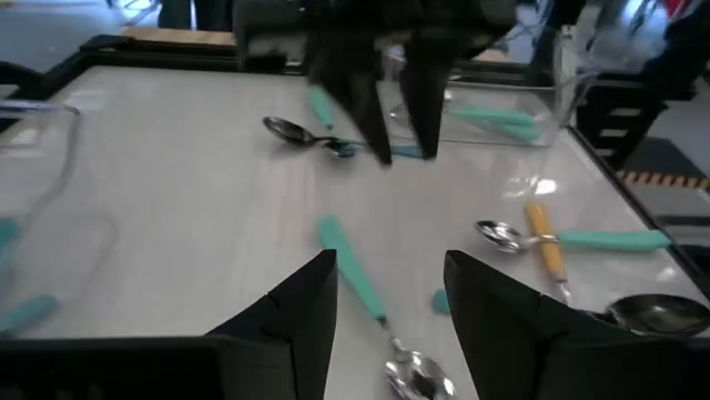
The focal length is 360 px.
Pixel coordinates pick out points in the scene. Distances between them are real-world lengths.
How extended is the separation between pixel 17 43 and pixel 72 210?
2612 mm

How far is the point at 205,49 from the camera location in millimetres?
581

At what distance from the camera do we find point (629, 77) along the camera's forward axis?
0.61 meters

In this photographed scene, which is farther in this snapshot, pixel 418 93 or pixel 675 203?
pixel 675 203

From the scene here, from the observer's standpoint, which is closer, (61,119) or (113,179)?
(113,179)

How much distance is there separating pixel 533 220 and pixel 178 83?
0.51 meters

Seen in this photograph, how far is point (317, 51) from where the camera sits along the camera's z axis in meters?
0.22

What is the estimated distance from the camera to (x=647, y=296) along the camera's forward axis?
27.8 centimetres

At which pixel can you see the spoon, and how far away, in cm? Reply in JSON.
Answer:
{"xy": [354, 272], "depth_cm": 30.0}

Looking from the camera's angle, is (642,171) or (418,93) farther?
(642,171)

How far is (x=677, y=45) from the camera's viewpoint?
57.0 centimetres

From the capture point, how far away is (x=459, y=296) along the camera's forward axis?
93mm

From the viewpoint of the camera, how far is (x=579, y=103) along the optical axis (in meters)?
0.61

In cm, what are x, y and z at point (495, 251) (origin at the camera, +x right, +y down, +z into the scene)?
(12.6, 4.4, 33.0)

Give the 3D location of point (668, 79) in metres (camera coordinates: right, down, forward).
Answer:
(0.511, -0.205, 0.585)

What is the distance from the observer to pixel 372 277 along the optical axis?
0.30 meters

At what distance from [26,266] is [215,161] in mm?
184

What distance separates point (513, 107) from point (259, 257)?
421mm
